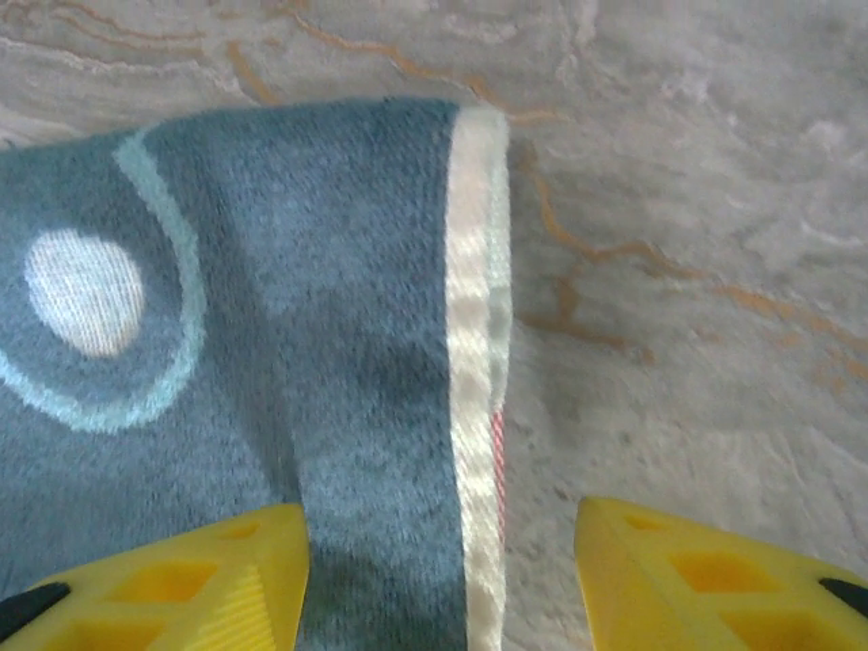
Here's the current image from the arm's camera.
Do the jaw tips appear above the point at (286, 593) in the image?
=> Yes.
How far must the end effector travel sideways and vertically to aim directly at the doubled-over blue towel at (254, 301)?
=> I'd say 3.2cm left and 3.7cm up.
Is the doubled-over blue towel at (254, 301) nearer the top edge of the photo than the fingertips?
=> Yes.
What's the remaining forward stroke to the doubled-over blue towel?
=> 1.5cm more.
